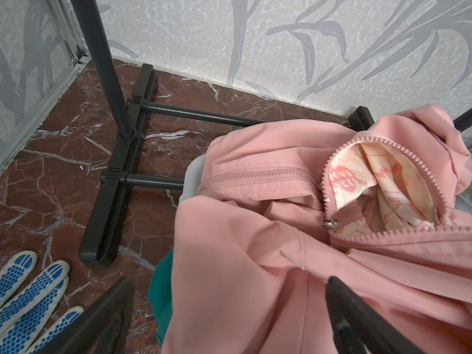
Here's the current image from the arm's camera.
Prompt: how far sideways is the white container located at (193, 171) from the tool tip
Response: 46 millimetres left.

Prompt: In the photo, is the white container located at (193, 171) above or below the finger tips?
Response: Above.

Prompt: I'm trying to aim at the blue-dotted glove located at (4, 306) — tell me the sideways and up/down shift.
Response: 259 millimetres left, then 139 millimetres down.

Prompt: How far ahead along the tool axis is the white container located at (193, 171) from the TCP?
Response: 154 millimetres.

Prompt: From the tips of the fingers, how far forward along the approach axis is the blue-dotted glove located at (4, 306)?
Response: 77 millimetres.

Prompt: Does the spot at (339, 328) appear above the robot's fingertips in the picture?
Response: No.

